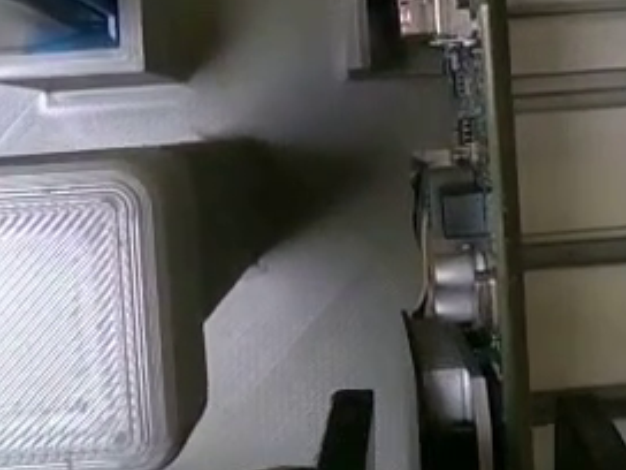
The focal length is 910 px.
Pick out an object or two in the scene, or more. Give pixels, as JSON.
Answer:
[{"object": "gpu", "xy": [472, 153]}]

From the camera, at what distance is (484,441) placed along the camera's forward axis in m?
0.146

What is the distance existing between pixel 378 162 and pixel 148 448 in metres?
0.140

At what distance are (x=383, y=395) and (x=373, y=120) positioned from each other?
0.065m

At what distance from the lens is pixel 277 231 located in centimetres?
21.6

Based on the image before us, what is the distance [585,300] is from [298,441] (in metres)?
0.078

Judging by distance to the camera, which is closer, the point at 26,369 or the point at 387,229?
the point at 26,369

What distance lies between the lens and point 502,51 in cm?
13.5

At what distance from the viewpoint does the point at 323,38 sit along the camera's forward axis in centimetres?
21.1

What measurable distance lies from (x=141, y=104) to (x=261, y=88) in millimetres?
29

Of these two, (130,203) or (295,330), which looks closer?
(130,203)

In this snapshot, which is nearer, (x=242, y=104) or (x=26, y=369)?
(x=26, y=369)

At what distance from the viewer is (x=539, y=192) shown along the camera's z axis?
22.1 centimetres

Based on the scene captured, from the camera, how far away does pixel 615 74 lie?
0.709ft

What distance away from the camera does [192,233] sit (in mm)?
91

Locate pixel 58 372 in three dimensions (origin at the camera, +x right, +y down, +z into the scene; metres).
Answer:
(-0.021, 0.011, 0.079)

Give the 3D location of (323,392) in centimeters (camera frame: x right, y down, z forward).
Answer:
(0.3, 3.7, 21.9)

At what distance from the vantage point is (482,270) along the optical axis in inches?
5.64
